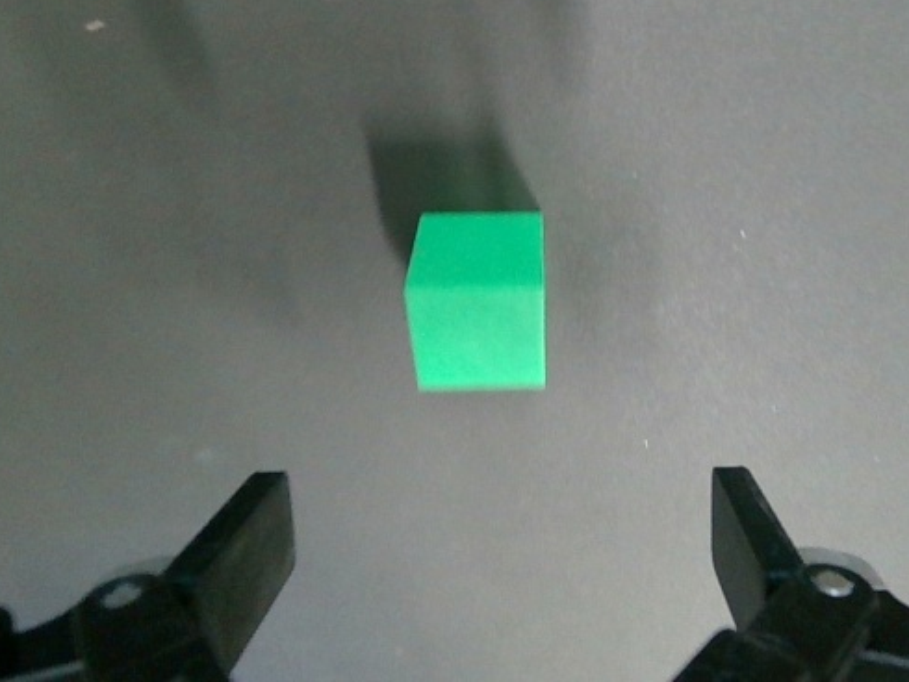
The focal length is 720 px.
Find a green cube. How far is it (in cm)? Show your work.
Location: (475, 273)
Endpoints: (474, 214), (474, 388)
Span in the image = 388 - 214 = 174 px
True span ≈ 4.8 cm
Depth = focal length × true span / span in the image = 720 × 4.8 / 174 = 19.9 cm
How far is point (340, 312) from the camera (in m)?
0.223
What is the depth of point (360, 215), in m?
0.204
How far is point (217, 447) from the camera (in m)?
0.256
